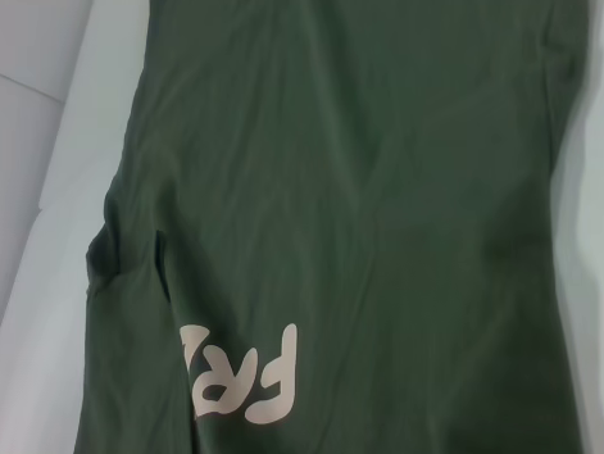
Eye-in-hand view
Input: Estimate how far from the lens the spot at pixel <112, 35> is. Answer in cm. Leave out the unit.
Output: 101.3
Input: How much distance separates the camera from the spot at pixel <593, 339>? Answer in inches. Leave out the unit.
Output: 9.6
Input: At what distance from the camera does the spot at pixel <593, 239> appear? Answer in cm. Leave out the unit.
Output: 25.6
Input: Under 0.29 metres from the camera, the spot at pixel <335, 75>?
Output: No.
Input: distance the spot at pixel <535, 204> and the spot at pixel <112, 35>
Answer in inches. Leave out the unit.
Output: 33.0
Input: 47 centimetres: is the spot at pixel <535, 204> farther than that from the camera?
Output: No.
